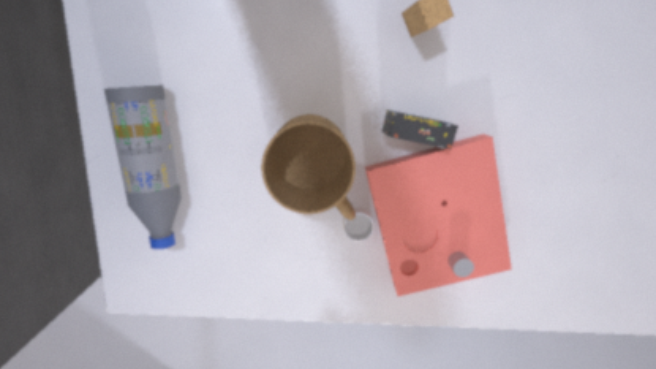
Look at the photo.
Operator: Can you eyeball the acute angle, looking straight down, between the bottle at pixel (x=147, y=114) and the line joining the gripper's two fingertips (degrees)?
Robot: 87
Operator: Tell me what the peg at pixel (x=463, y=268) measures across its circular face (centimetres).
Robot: 2.4
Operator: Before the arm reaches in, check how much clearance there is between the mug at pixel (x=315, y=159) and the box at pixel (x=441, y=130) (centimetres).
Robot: 4.2
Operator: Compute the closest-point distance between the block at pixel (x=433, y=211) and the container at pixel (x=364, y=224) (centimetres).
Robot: 0.7
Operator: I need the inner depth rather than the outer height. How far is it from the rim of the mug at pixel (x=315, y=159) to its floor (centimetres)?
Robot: 8.9
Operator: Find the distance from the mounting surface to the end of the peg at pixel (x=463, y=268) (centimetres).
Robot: 2.3
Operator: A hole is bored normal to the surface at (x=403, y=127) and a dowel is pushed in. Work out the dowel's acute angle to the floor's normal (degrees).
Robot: 0
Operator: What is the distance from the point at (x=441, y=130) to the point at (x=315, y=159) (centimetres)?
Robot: 14.6
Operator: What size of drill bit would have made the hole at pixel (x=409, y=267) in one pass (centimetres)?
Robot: 2.3
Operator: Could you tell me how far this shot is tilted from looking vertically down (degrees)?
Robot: 14
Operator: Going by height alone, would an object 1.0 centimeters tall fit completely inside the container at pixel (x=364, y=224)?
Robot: yes
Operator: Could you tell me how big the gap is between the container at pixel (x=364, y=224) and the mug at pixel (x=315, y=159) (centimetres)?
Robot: 1.2
